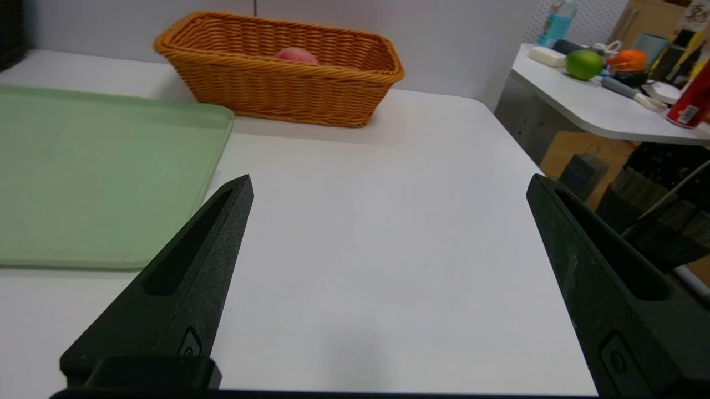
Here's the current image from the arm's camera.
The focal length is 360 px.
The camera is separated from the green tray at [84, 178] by 33.1 cm.
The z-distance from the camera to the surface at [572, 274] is 9.2 cm.
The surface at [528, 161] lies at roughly 49.2 cm from the camera.
